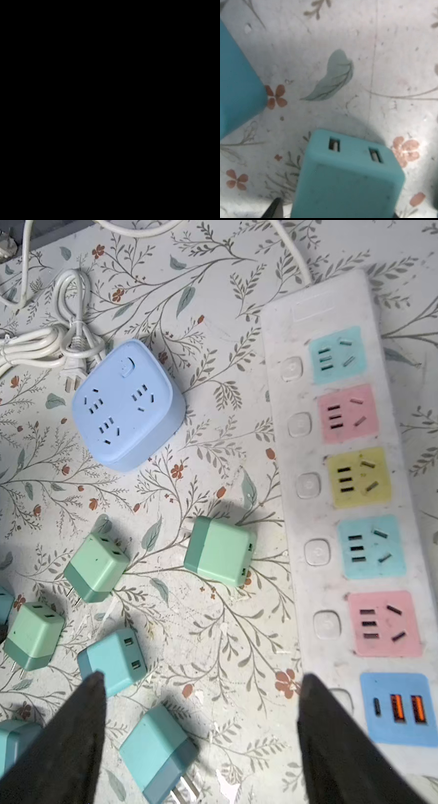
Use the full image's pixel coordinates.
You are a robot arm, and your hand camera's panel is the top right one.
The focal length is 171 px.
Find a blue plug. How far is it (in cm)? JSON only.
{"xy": [344, 189], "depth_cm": 6.4}
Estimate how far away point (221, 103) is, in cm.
5.5
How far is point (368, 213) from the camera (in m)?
0.07
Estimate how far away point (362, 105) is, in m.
0.08
